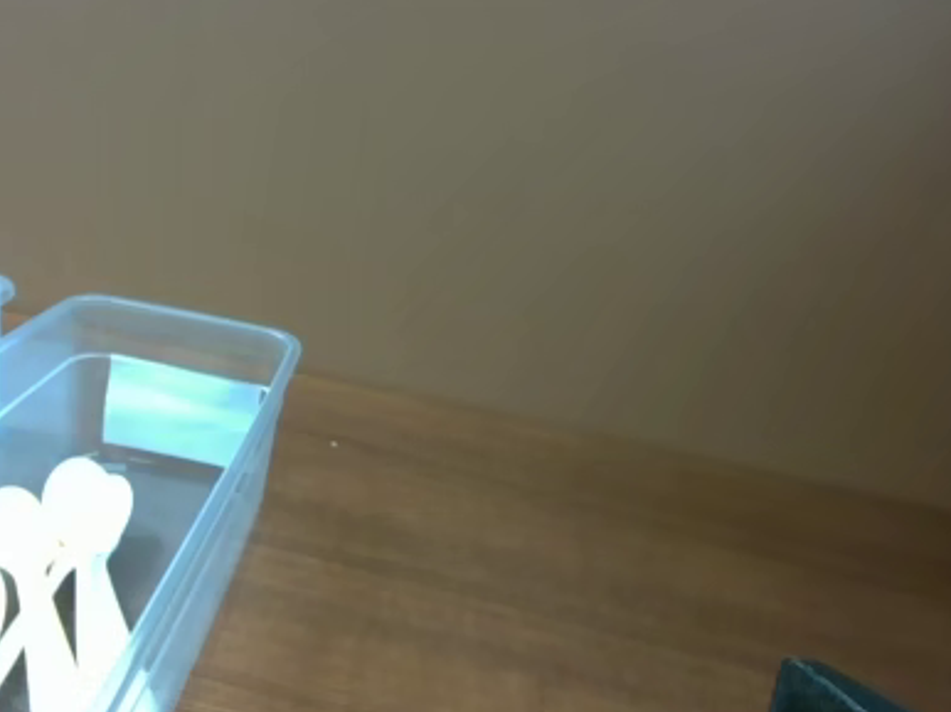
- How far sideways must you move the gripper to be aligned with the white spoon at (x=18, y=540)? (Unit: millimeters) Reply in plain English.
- 166 mm left.
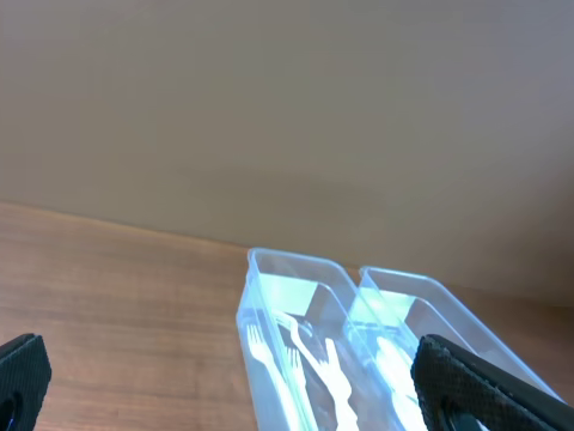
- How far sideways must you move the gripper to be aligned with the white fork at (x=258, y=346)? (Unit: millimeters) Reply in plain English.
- 28 mm right.
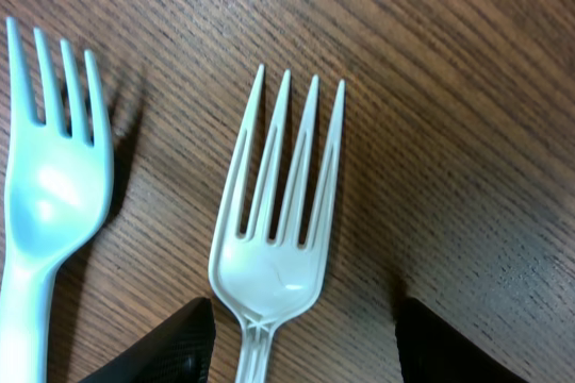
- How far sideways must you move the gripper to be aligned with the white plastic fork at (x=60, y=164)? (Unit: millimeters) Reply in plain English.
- 59 mm left.
